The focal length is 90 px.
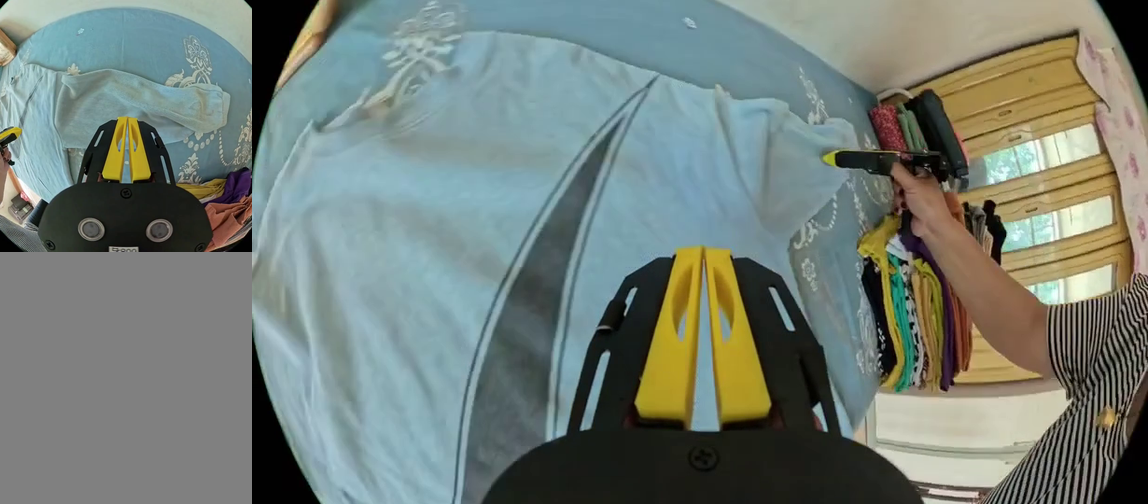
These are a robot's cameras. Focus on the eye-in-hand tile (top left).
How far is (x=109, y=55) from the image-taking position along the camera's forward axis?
0.654 ft

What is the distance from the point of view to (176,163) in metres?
0.230

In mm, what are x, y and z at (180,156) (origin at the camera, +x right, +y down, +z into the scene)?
(151, 85, 227)

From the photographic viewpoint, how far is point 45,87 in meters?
0.223

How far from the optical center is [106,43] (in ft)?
0.629

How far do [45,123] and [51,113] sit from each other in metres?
0.048

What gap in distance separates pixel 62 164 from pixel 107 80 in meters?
0.296

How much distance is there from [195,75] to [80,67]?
318mm

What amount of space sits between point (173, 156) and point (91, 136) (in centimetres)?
22.7

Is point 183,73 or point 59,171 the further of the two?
point 59,171

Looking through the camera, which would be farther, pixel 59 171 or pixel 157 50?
pixel 59 171

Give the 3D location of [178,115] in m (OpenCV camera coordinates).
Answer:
(0.128, -0.025, 0.204)

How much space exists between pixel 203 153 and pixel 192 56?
28.7 cm

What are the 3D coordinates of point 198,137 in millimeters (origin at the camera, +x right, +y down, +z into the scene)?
(202, 36, 217)

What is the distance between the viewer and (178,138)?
22.1 centimetres

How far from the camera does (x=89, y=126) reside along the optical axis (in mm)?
233

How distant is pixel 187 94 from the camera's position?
0.655 feet

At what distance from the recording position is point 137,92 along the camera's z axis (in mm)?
211

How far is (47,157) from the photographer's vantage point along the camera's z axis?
0.266 m

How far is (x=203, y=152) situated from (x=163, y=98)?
8.04 inches
